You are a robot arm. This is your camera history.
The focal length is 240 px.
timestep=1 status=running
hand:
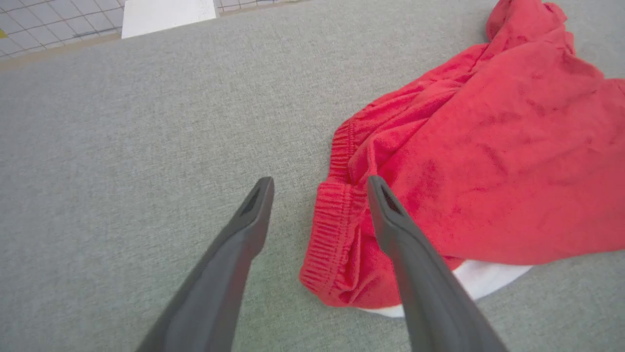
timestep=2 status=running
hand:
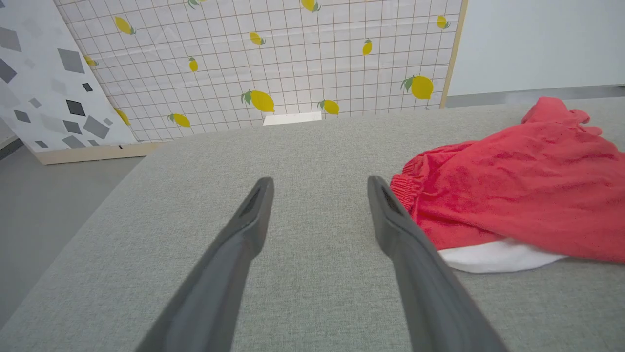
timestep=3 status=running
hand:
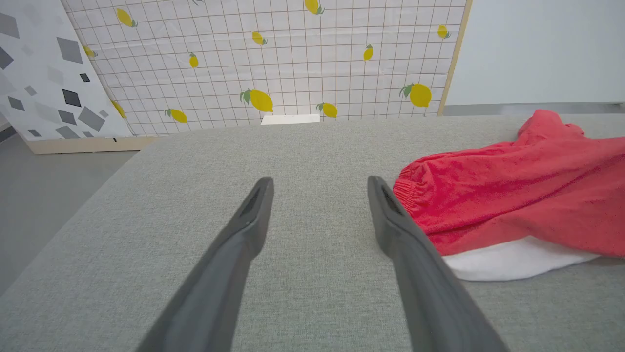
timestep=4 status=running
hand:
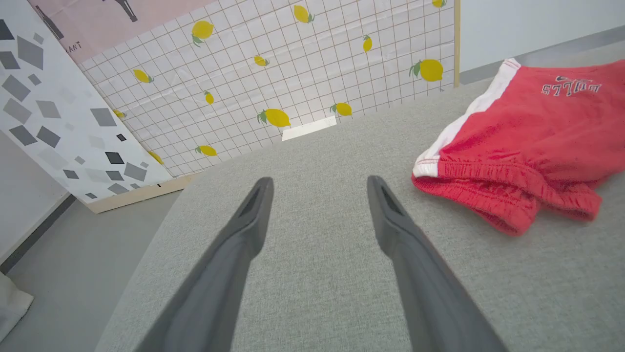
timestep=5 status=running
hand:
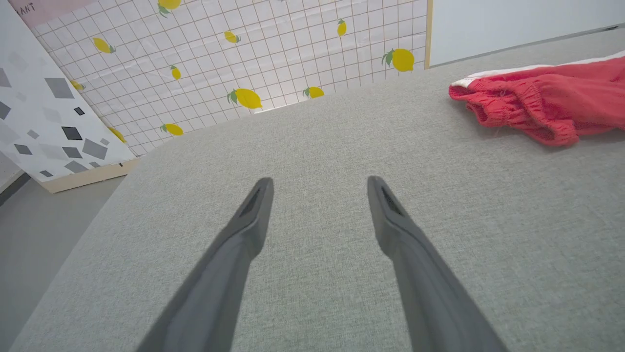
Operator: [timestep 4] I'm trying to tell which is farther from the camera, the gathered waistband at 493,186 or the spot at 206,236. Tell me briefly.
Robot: That would be the spot at 206,236.
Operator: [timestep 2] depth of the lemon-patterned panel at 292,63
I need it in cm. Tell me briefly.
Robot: 82.0 cm, roughly.
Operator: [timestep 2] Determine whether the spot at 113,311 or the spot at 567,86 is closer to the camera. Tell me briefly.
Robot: The closer one is the spot at 113,311.
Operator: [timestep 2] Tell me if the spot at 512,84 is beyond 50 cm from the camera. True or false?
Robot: True.
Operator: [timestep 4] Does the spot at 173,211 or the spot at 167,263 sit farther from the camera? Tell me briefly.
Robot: The spot at 173,211 is the more distant one.
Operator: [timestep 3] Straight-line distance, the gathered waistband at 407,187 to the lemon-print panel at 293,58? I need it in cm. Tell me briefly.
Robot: Approximately 71.9 cm.
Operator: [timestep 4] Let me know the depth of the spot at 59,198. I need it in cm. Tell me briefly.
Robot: Roughly 141.7 cm from the viewpoint.
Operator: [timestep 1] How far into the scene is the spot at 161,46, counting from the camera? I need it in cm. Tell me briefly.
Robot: Roughly 22.4 cm from the viewpoint.
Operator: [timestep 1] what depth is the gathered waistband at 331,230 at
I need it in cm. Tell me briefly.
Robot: 12.0 cm.
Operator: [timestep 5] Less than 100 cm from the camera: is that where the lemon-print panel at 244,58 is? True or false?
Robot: True.
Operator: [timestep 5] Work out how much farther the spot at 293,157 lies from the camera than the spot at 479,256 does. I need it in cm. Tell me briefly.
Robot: That's about 12.6 cm.
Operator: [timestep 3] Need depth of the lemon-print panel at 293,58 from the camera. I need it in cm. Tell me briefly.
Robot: The depth is 80.9 cm.
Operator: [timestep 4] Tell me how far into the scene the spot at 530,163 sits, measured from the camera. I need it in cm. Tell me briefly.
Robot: Roughly 17.7 cm from the viewpoint.
